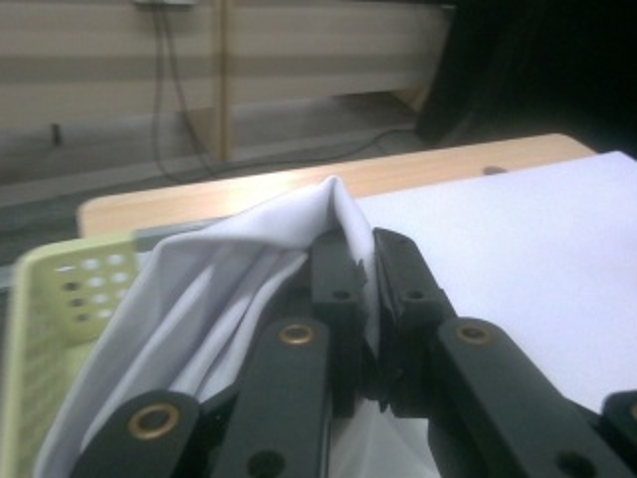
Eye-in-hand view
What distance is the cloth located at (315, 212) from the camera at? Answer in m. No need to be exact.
0.12 m, roughly.
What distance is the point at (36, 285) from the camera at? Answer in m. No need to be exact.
0.26 m, roughly.
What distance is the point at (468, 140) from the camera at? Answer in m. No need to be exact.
1.66 m, roughly.
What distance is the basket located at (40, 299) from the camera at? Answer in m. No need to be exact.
0.26 m, roughly.
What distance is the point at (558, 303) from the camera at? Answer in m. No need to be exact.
0.42 m, roughly.
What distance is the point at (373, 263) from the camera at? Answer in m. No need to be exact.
0.10 m, roughly.
